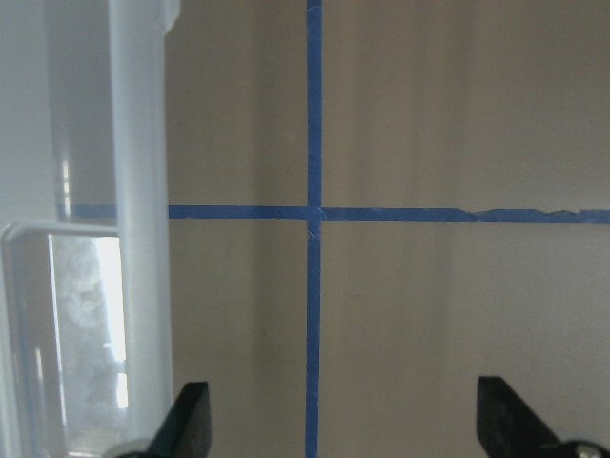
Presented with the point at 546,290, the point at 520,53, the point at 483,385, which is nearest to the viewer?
the point at 483,385

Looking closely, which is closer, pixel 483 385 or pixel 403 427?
pixel 483 385

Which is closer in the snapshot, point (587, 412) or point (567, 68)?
point (567, 68)

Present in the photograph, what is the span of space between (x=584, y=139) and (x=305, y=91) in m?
0.193

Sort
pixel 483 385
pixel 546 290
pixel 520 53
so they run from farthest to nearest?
pixel 546 290 > pixel 520 53 > pixel 483 385

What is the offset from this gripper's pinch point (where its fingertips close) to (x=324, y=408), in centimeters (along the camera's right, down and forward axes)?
(0.2, 8.2, 18.4)

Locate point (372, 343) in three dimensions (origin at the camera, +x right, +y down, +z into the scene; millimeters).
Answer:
(49, 86, 333)

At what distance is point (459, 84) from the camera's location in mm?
297

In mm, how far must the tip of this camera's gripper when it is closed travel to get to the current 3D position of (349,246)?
167

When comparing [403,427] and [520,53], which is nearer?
[520,53]

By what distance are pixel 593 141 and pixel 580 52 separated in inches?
2.34

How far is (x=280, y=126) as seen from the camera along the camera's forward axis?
12.02 inches

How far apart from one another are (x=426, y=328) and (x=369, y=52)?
0.200 metres

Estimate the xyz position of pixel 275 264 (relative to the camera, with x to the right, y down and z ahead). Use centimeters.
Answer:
(-2.3, 2.6, 32.4)

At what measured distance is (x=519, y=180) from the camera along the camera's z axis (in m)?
0.308

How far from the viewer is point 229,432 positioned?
0.350 metres

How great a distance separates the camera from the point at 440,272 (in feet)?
1.054

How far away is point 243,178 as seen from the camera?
1.026 ft

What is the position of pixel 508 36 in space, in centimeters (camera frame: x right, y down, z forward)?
(13.3, -12.7, 29.1)

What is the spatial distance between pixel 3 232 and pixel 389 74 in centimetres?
29.9

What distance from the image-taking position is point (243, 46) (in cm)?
29.6

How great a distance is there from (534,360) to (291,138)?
0.243 meters

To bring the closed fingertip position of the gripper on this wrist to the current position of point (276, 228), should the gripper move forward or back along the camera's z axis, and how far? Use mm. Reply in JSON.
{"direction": "forward", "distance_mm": 159}

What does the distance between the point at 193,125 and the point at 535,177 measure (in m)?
0.240

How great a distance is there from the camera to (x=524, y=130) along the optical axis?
0.302m

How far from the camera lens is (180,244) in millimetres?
323

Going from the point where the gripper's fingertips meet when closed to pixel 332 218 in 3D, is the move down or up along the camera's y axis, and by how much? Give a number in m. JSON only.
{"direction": "up", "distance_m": 0.065}
